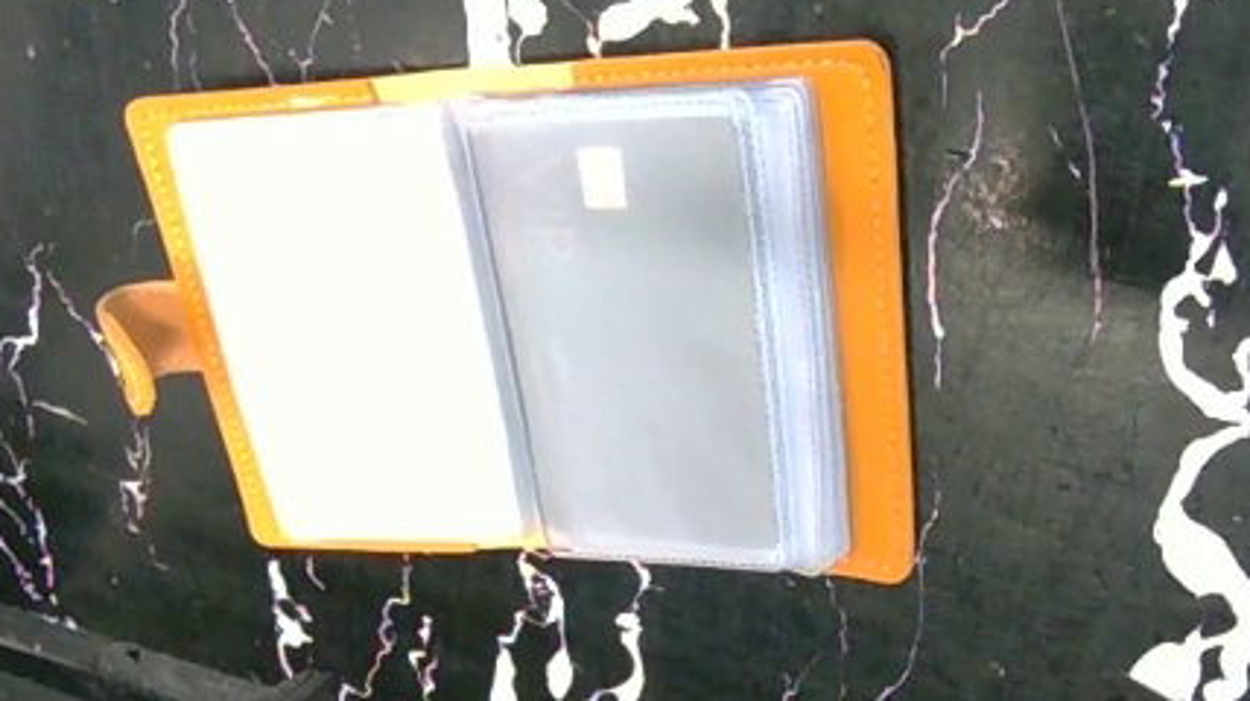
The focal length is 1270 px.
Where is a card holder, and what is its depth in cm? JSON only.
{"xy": [541, 331], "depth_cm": 24.7}
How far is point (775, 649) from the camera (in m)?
0.283
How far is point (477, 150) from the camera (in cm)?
23.5
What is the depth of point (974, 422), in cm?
24.0
